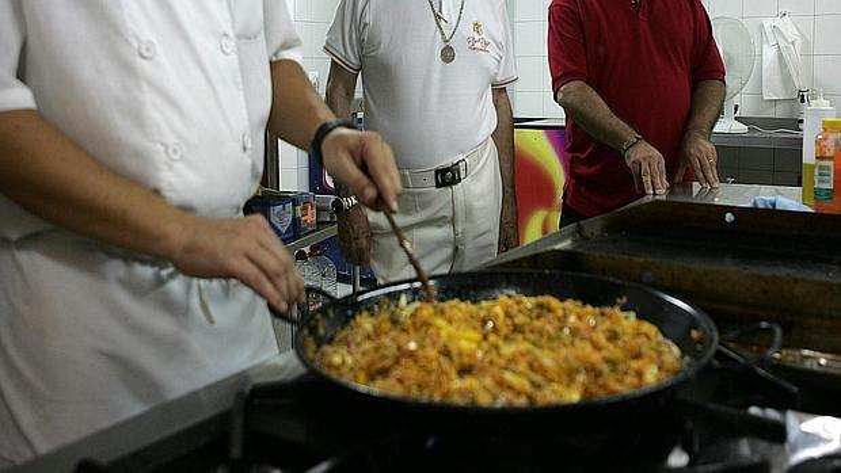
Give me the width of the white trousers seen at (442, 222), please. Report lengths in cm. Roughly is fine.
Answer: Looks like 41 cm.
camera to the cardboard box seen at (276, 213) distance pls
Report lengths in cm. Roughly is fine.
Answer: Roughly 359 cm.
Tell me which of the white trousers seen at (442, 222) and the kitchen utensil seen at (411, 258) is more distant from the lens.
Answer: The white trousers, it's more distant.
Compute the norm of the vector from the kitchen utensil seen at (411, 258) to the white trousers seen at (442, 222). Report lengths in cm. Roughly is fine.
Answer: Approximately 130 cm.
